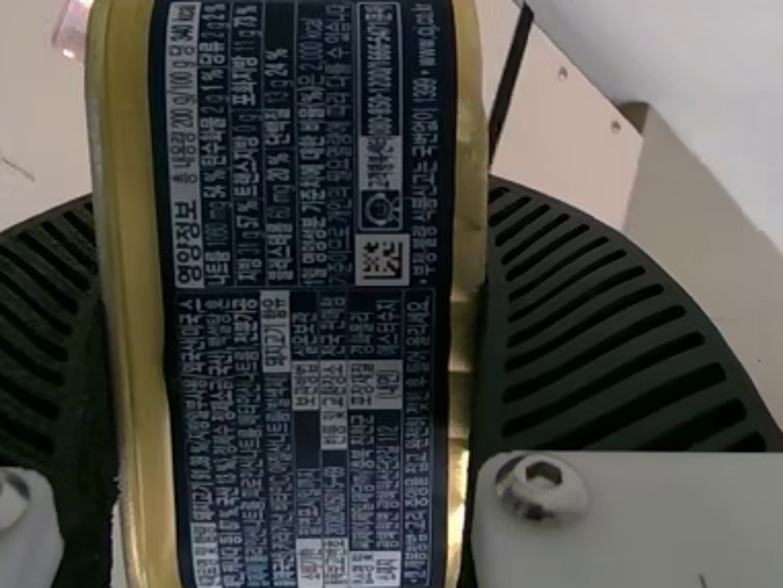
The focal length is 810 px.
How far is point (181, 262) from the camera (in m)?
0.099
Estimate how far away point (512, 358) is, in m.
0.092
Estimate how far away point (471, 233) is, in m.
0.101
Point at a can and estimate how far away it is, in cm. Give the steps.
Pixel: (288, 130)
Opposite edges: (103, 291), (484, 261)
Apparent span = √((484 − 103)² + (291 − 261)²) = 382 px
Physical span ≈ 4.8 cm
Distance = focal length × physical span ÷ apparent span = 810 × 4.8 ÷ 382 = 10.2 cm
